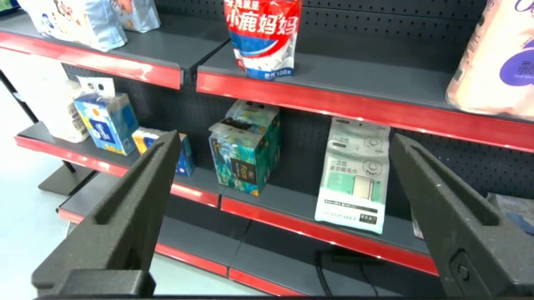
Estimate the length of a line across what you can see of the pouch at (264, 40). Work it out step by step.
True size ≈ 12.0 cm
Edges: (230, 40), (296, 40)
Size in the image = 296 − 230 = 66 px
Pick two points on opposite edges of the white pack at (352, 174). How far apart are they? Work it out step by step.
True size ≈ 16.6 cm
Edges: (323, 169), (387, 180)
Size in the image = √((387 − 323)² + (180 − 169)²) = 65 px
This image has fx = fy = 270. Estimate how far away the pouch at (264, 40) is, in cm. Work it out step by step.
Depth = focal length × true size / size in the image = 270 × 12.0 / 66 = 49.1 cm
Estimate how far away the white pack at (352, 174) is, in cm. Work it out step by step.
Depth = focal length × true size / size in the image = 270 × 16.6 / 65 = 69.0 cm
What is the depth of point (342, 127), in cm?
78.0
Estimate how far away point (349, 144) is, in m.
0.75
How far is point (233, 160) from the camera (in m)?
0.70
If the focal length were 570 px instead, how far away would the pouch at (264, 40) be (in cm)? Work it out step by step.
Depth = focal length × true size / size in the image = 570 × 12.0 / 66 = 103.6 cm
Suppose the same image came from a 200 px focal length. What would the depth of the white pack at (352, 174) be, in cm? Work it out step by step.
Depth = focal length × true size / size in the image = 200 × 16.6 / 65 = 51.1 cm
